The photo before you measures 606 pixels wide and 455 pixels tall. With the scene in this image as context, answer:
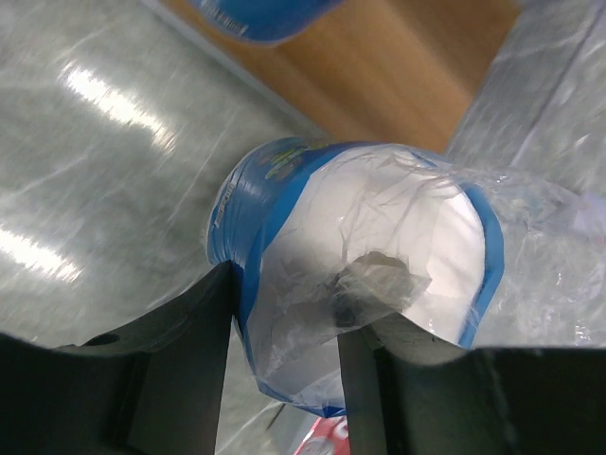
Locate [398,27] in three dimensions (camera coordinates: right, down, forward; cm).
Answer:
(7.0, -14.7, 26.8)

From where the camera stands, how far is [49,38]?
19.6 centimetres

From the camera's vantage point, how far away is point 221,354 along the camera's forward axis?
120 millimetres

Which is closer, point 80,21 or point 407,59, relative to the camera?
point 80,21

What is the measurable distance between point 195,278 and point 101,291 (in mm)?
58

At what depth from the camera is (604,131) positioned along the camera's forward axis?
1.377ft

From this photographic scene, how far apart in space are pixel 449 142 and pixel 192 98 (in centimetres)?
20.6

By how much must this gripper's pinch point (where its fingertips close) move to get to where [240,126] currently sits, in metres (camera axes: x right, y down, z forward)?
(-0.035, -0.087, 0.098)

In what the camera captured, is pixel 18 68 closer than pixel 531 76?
Yes

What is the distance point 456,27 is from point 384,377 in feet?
1.023

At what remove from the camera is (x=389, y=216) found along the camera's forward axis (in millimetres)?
136

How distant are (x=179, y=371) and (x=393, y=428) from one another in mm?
47

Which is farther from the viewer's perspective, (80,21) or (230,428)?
(230,428)

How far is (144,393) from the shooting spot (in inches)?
2.50

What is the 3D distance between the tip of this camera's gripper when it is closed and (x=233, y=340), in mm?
151

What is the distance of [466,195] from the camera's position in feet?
0.476

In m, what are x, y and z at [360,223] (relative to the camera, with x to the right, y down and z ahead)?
(0.021, -0.002, 0.131)

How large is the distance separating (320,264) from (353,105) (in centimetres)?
17.3

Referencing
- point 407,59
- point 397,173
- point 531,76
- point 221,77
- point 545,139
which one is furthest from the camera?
point 545,139

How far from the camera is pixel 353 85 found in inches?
10.34

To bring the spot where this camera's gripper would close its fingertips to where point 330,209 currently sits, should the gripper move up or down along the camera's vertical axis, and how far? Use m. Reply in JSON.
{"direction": "up", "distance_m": 0.024}

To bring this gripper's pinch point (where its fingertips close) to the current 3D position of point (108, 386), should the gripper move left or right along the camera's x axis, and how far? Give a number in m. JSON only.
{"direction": "left", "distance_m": 0.022}

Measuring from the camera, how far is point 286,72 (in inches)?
9.53

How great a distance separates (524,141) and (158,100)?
341mm

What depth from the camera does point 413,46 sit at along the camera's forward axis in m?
0.276

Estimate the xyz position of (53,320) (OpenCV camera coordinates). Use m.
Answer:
(-0.152, 0.056, 0.225)

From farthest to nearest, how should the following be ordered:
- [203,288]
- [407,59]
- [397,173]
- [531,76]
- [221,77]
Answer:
[531,76]
[407,59]
[221,77]
[397,173]
[203,288]
